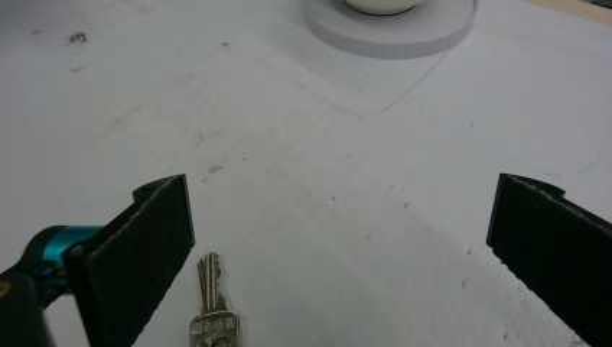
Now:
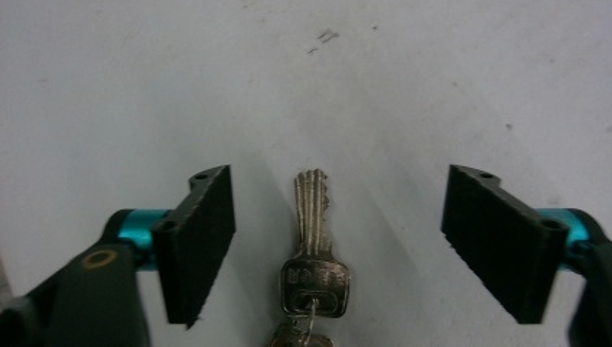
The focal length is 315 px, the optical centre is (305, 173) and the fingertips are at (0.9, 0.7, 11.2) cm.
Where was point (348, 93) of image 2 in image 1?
[230, 200]
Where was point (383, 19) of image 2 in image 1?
[248, 152]
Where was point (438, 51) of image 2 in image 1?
[284, 164]
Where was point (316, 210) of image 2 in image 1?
[211, 278]
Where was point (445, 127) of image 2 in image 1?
[294, 208]
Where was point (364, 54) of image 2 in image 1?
[238, 175]
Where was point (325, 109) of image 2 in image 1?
[216, 213]
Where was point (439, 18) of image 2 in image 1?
[282, 146]
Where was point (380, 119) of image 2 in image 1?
[252, 212]
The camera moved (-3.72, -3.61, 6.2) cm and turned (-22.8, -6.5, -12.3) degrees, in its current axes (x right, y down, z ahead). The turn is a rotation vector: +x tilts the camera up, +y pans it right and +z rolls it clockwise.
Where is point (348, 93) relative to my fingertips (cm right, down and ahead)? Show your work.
Match in image 1: (230, 200)
Lens distortion: small
Corrected for the turn = (230, 200) rotated by (22.8, 6.5, 12.3) degrees = (274, 59)
Parallax in x = 274 − 348 = -74 px
Pixels from centre = 274 − 305 = -31 px
Depth = (focal length × move right − pixels from centre × move ahead) ÷ parallax = (315 × (-3.72) − (-31) × 6.2) ÷ (-74) = (-1171.8 − (-192.2)) ÷ (-74) = -979.6 ÷ (-74) = 13.2 cm
Right of the camera = (x − centre x) × depth ÷ focal length = (348 − 305) × 13.2 ÷ 315 = 1.8 cm
Down from the camera = (y − centre y) × depth ÷ focal length = (93 − 173) × 13.2 ÷ 315 = -3.4 cm
Offset = (right, down, depth) − fingertips = (1.8, -3.4, 13.2) − (0.9, 0.7, 11.2) = (0.9, -4.1, 2.0) cm
If I closed now, would that point be between the fingertips? no
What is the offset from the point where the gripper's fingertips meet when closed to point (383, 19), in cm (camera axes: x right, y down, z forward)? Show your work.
Match in image 1: (248, 152)
Lens distortion: small
Corrected for the turn = (248, 152) rotated by (22.8, 6.5, 12.3) degrees = (301, 8)
Parallax in x = 301 − 383 = -82 px
Pixels from centre = 301 − 305 = -4 px
Depth = (focal length × move right − pixels from centre × move ahead) ÷ parallax = (315 × (-3.72) − (-4) × 6.2) ÷ (-82) = (-1171.8 − (-24.8)) ÷ (-82) = -1147 ÷ (-82) = 14.0 cm
Right of the camera = (x − centre x) × depth ÷ focal length = (383 − 305) × 14.0 ÷ 315 = 3.5 cm
Down from the camera = (y − centre y) × depth ÷ focal length = (19 − 173) × 14.0 ÷ 315 = -6.8 cm
Offset = (right, down, depth) − fingertips = (3.5, -6.8, 14.0) − (0.9, 0.7, 11.2) = (2.6, -7.5, 2.8) cm
If I closed now, would that point be between the fingertips? no
